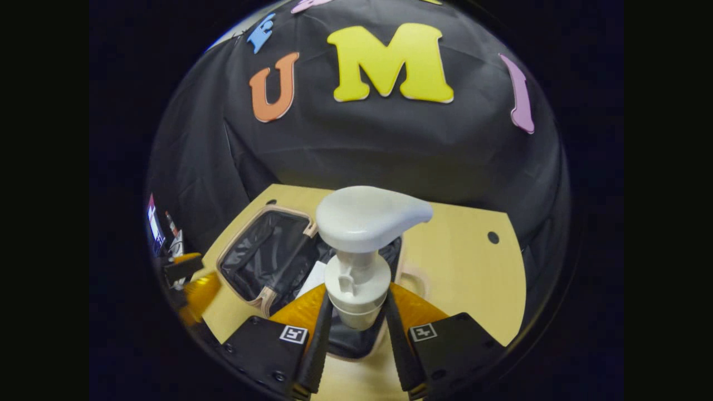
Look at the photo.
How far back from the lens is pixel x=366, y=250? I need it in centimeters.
7.2 cm
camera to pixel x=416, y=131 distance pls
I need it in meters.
0.472 m
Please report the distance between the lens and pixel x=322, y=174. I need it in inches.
25.9 in
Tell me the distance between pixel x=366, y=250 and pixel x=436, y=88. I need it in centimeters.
55.4 cm
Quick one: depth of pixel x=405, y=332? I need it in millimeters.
70 mm
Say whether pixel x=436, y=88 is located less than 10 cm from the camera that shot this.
Nope
